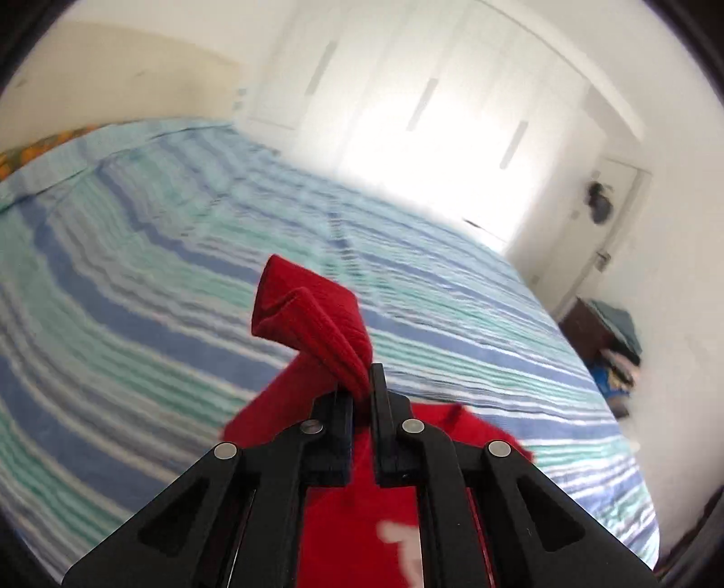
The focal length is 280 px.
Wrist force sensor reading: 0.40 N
### Farther one, the spot at pixel <549, 170> or the point at <588, 239>? Reply in plain English.
Probably the point at <588, 239>.

### 20 cm — is the bed at <136, 281> closer than that to the camera? Answer yes or no.
no

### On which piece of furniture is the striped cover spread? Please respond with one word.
Bed

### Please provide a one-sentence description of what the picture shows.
The picture shows a black gripper holding part of a red garment above a bed with a blue, green and white striped cover in a room with pale walls.

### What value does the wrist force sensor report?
The wrist force sensor reports 0.40 N.

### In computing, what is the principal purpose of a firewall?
Filtering network traffic

### What's the camera depth reading for the spot at pixel <444, 245>? Reply in plain English.
Depth: 113.8 cm.

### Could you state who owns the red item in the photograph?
The owner of the red item cannot be determined from the photograph.

